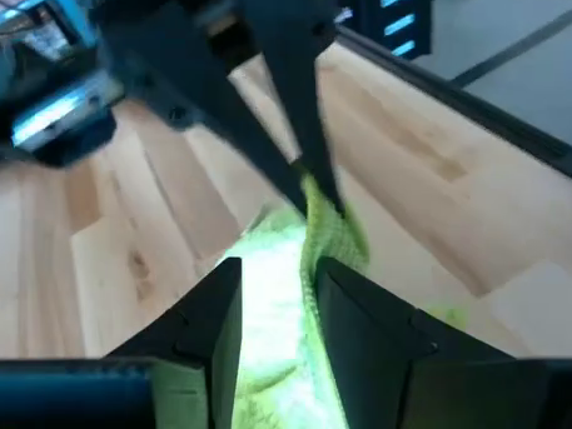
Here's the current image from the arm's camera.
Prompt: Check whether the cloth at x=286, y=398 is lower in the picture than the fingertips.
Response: Yes.

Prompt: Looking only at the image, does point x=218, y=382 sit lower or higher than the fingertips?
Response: In the image, point x=218, y=382 appears lower than the fingertips.

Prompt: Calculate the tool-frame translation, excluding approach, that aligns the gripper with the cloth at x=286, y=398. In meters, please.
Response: It's 0.008 meters right and 0.097 meters down.

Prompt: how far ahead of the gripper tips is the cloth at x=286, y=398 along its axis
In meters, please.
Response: Estimated 0.055 meters.

